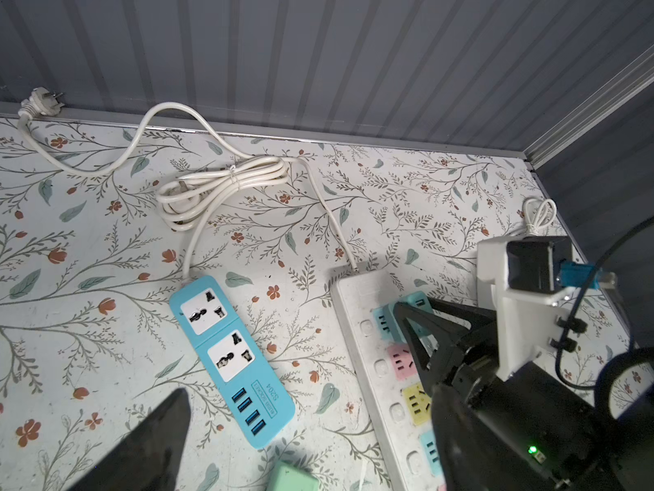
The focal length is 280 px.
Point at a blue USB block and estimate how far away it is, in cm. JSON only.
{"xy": [243, 375], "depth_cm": 26.3}
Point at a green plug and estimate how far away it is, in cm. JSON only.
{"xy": [289, 473], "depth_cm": 24.4}
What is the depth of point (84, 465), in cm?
22.9
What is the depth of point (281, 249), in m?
0.364
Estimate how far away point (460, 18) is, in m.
0.381
